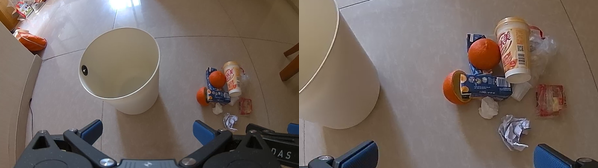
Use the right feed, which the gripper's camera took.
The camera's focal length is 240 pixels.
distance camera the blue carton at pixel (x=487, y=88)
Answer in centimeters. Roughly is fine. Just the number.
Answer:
50
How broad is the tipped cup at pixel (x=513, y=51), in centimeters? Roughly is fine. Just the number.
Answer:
6
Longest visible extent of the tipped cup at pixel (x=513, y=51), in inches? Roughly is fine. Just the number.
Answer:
6
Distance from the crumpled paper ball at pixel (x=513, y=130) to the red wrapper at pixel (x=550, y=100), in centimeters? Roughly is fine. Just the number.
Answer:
11
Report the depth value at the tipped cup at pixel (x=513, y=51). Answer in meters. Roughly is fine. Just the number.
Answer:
0.48
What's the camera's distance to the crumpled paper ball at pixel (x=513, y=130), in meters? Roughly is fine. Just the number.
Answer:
0.50
